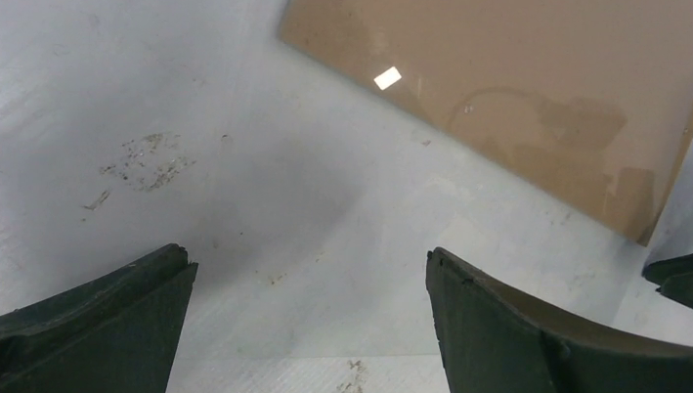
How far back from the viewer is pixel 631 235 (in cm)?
30.3

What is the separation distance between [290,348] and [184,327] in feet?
0.158

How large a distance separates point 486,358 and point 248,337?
0.104 meters

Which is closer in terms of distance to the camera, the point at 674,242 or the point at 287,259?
the point at 287,259

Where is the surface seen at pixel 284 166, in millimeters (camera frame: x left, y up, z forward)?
(24, 11, 161)

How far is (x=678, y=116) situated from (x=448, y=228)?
8.20 inches

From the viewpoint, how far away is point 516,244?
24.4 centimetres

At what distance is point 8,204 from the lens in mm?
118

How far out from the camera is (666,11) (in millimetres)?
265

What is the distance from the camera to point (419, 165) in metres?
0.195

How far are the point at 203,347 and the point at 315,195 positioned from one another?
0.241ft

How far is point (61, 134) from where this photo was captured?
0.121 m

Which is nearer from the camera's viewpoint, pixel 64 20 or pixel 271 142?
pixel 64 20

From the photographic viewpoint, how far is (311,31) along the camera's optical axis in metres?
0.154

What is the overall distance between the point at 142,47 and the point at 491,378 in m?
0.133

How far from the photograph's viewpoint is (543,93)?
0.740 ft

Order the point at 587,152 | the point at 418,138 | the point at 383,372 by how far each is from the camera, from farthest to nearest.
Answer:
1. the point at 587,152
2. the point at 383,372
3. the point at 418,138

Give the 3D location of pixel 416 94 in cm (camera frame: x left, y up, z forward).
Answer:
(-3.0, 4.4, 18.4)

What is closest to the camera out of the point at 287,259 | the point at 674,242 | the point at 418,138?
the point at 287,259

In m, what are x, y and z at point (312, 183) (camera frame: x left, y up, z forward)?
(0.014, 0.005, 0.168)

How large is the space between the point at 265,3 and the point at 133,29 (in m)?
0.044

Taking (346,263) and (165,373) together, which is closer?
(165,373)

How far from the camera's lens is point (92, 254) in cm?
13.2
